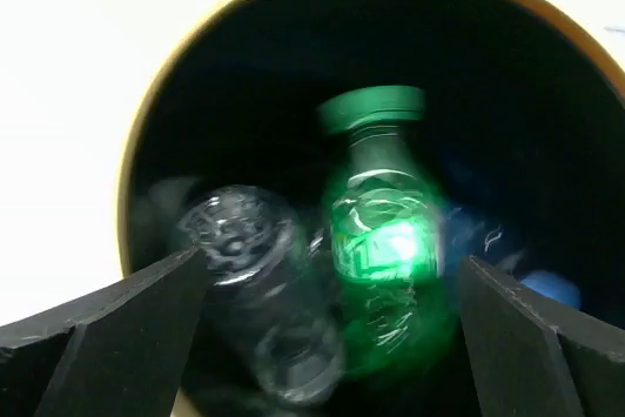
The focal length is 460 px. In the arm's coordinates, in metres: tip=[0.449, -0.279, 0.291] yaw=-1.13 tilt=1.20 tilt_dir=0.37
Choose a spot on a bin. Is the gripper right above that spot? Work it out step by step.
Bin: at (533, 105)
Where the gripper would land: (283, 322)
Gap right in the picture: about 0.117 m
Gap up in the picture: about 0.102 m
Picture right, in the arm's axes = (cos(yaw), sin(yaw)) = (cos(-1.13), sin(-1.13)) = (0.427, -0.904)
Picture up, in the arm's axes = (-sin(yaw), cos(yaw)) = (0.904, 0.427)
Move = gap right * picture right + gap up * picture up = 0.117 * (0.427, -0.904) + 0.102 * (0.904, 0.427) = (0.142, -0.062) m
New position = tip + move = (0.449, -0.279) + (0.142, -0.062) = (0.591, -0.341) m
Distance to move = sqrt(0.142^2 + (-0.062)^2) = 0.155 m
Lined up (within 0.02 m)? 0.155 >= 0.02, so no
